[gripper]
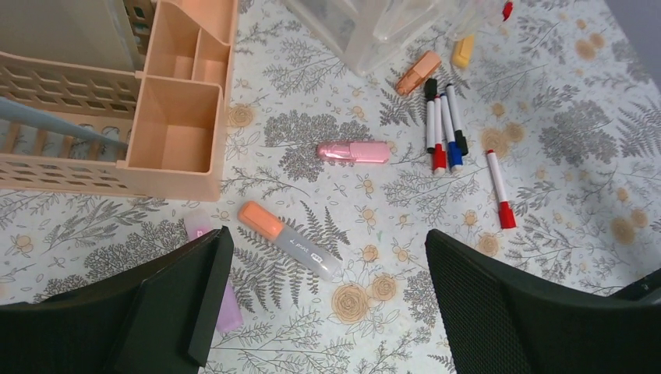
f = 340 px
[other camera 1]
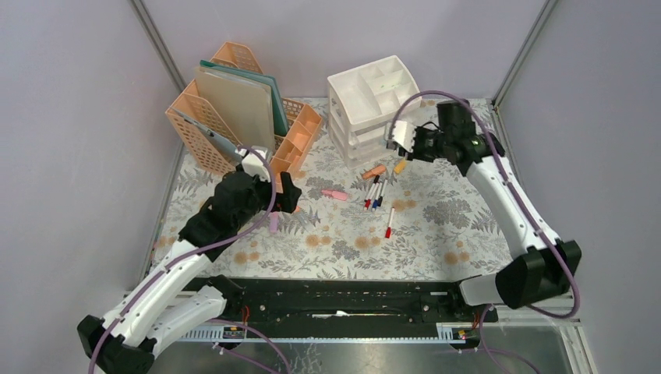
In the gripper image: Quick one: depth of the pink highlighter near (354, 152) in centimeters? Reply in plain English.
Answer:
It's about 38.6 cm away.
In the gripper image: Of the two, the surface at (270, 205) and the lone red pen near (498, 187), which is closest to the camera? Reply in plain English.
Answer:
I'd say the surface at (270, 205).
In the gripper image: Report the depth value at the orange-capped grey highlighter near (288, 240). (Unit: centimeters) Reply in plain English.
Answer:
It's 34.0 cm away.
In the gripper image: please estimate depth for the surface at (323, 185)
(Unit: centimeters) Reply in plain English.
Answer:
Roughly 38.1 cm from the viewpoint.
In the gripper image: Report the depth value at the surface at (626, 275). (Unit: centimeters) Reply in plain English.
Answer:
I'd say 44.3 cm.
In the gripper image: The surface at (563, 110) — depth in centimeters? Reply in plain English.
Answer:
Looks like 50.2 cm.
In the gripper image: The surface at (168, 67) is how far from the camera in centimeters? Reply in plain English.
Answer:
Somewhere near 34.1 cm.
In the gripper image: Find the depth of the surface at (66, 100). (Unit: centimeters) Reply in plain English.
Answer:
Looks like 31.4 cm.
